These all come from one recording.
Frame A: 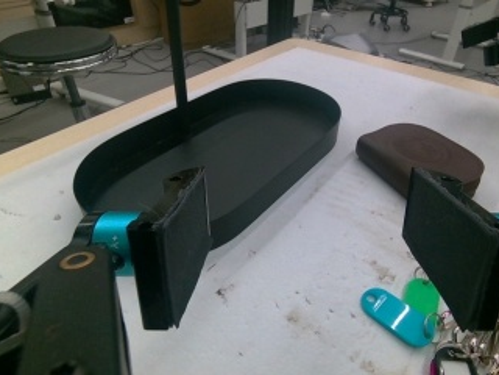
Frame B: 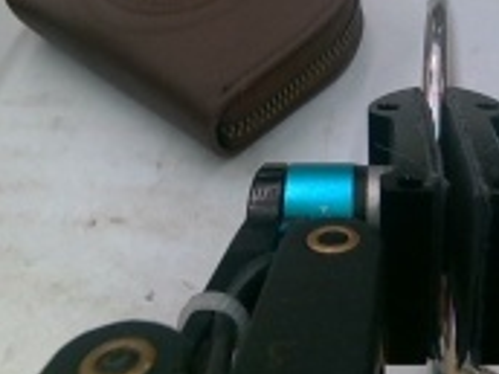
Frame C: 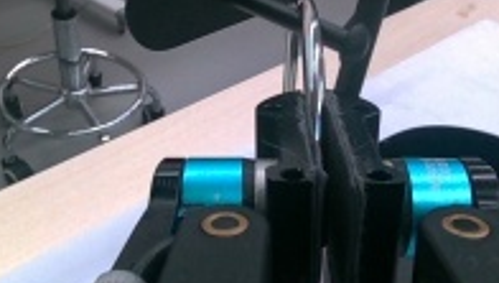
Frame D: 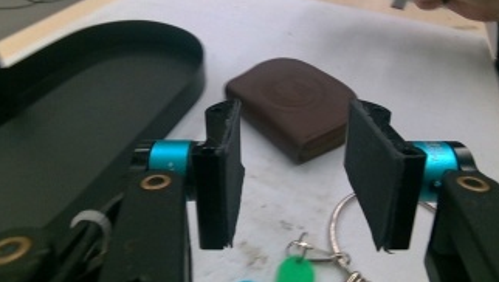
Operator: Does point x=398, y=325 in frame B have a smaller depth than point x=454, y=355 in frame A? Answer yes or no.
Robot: Yes.
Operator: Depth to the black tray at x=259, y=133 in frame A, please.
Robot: About 391 mm.
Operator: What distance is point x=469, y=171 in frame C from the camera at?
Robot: About 87 mm.
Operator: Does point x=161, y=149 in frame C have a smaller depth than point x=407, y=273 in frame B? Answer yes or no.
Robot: No.
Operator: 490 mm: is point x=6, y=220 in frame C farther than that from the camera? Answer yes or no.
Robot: No.
